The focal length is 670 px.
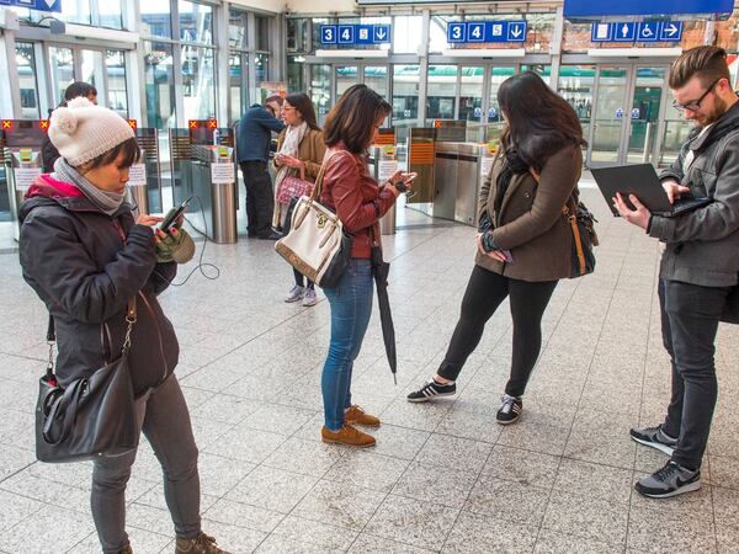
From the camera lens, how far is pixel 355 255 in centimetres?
267

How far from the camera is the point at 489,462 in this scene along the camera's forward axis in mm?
2801

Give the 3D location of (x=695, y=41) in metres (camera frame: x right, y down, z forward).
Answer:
(7.15, -5.18, 14.88)

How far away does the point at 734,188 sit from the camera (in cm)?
226

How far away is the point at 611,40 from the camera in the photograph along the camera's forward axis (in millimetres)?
13848

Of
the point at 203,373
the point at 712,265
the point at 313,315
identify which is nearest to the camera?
the point at 712,265

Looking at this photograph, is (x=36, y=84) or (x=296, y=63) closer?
(x=36, y=84)

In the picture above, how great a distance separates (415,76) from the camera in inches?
666

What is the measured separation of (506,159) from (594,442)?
1305 mm

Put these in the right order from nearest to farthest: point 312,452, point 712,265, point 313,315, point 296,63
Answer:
1. point 712,265
2. point 312,452
3. point 313,315
4. point 296,63

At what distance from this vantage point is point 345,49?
16944 mm

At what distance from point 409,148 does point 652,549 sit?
23.2 ft

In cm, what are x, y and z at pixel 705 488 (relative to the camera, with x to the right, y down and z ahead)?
(131, 82, 264)

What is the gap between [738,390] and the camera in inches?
140

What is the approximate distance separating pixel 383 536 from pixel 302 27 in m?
16.8

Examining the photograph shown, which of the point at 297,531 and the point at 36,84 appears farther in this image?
the point at 36,84

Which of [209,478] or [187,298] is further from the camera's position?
[187,298]

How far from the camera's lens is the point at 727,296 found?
8.20ft

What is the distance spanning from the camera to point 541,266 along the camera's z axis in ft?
9.35

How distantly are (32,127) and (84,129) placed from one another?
6.03 metres

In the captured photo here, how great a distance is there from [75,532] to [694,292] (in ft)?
7.60

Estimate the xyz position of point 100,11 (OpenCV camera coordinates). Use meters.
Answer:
(-4.94, -4.87, 12.20)

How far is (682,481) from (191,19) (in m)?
14.5
